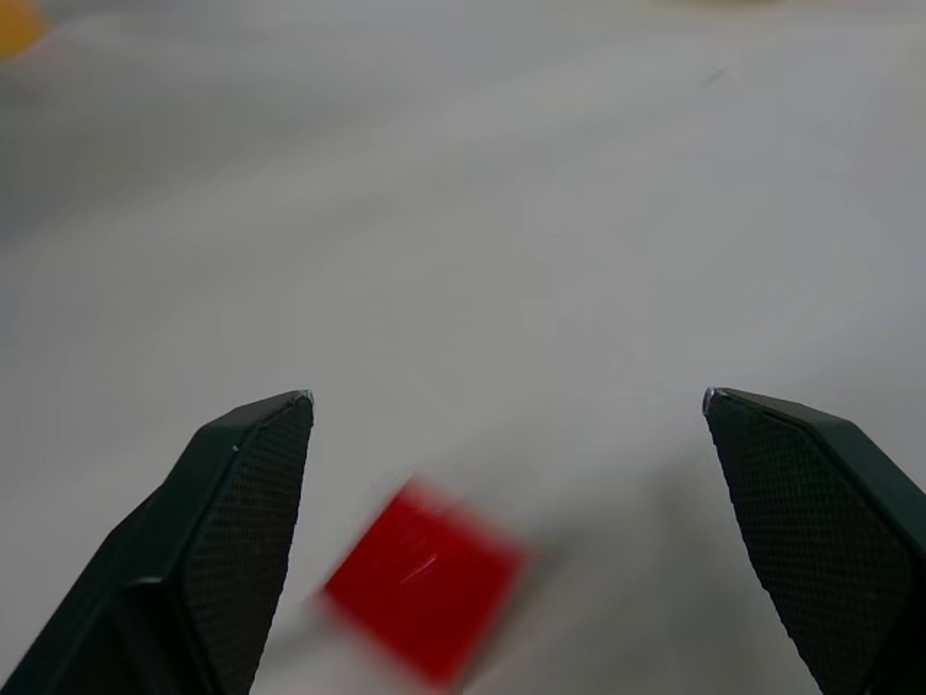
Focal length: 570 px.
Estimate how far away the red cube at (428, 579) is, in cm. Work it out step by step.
Real span: about 2.7 cm
Endpoints: (379, 644), (476, 519)
Apparent span = sqrt((476 - 379)^2 + (644 - 519)^2) = 158 px
Distance from the camera = focal length * real span / apparent span = 570 * 2.7 / 158 = 9.7 cm
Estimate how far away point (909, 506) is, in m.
0.062
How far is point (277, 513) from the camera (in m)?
0.083
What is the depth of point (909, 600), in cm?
5.8
